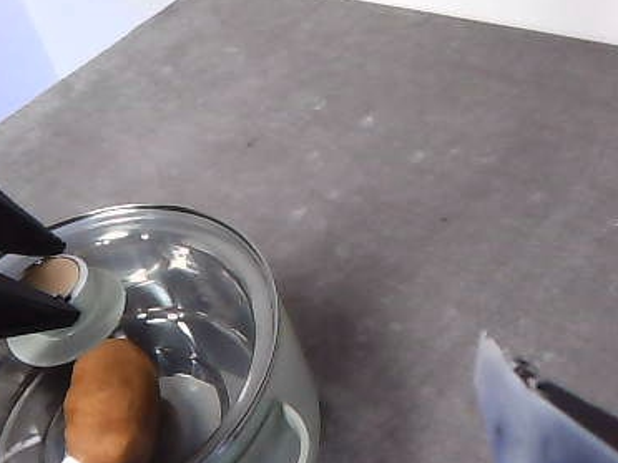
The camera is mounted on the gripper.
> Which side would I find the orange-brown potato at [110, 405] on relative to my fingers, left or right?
Left.
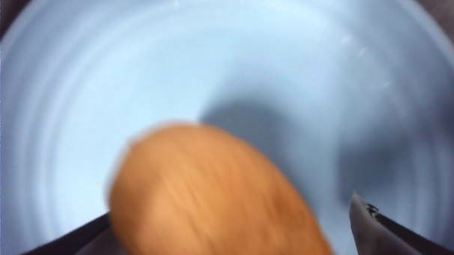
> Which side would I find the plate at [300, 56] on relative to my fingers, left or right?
Right.
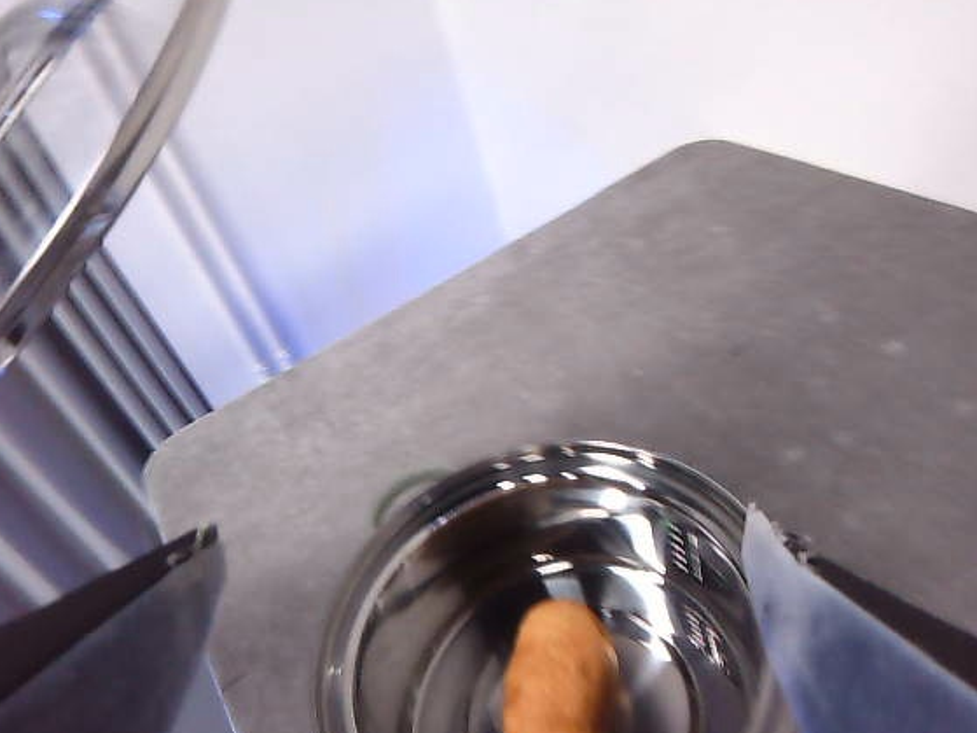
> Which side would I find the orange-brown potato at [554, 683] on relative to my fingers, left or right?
Right.
